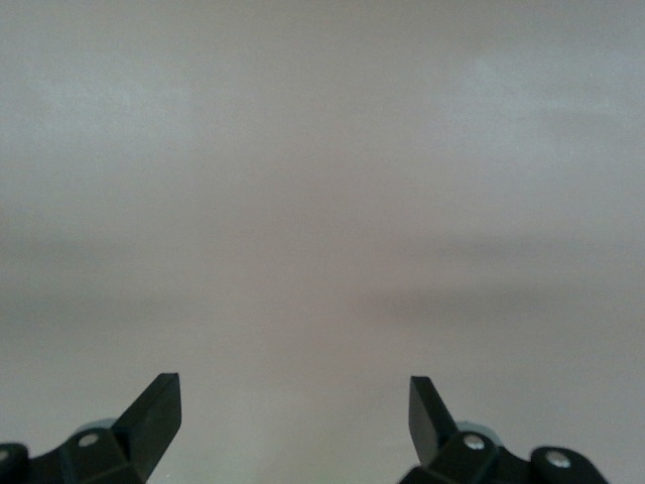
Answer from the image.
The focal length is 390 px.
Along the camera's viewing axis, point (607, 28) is 48.4 centimeters out.
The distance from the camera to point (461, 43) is 48.1 centimeters.
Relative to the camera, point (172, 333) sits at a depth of 54.3 centimeters.
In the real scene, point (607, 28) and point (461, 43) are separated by 18.4 centimeters, point to point.
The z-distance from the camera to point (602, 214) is 53.0 centimeters.
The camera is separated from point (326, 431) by 58.2 centimeters.
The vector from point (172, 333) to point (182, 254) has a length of 11.5 centimeters.
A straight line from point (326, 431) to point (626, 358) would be 46.0 centimeters long.
